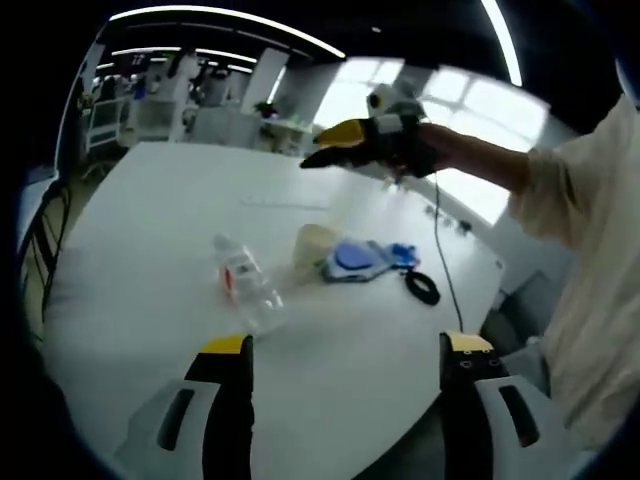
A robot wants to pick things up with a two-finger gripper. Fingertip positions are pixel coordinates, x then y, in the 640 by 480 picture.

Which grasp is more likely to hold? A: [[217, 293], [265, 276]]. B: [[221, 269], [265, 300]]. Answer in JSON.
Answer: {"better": "A", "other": "too_narrow"}

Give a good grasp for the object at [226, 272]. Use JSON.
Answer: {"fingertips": [[212, 285], [265, 275]]}

